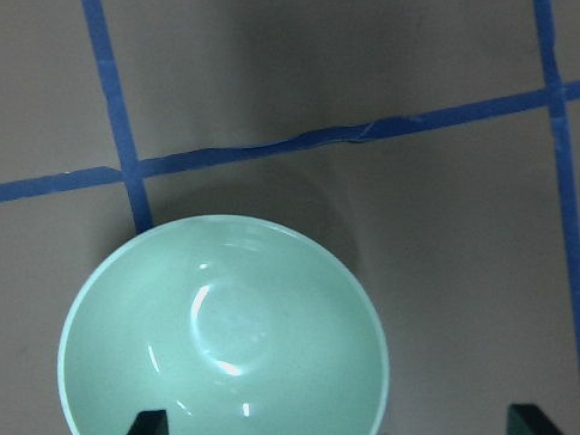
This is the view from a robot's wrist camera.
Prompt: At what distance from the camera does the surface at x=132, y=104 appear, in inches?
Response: 11.8 in.

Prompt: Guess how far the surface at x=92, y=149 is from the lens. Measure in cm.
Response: 30.1 cm or so.

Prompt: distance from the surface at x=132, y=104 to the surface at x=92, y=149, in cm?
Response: Somewhere around 3.3 cm.

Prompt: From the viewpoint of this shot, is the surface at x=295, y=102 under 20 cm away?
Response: no

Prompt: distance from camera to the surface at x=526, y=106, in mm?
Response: Close to 310 mm.

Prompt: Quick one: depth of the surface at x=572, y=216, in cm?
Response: Looks like 32.1 cm.

